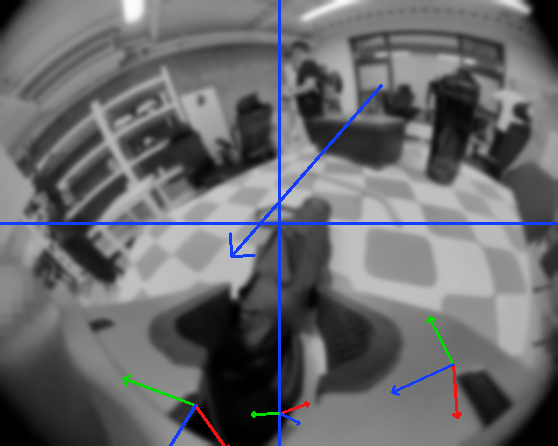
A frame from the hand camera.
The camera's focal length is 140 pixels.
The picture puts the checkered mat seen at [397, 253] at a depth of 5.3in.
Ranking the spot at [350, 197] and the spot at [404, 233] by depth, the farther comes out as the spot at [350, 197].
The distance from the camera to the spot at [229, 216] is 10.0in.
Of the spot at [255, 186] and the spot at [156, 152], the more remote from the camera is the spot at [156, 152].
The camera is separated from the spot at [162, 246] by 9.1in.
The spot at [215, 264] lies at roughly 7.2in from the camera.
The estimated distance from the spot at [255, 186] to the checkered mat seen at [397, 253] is 11.4in.
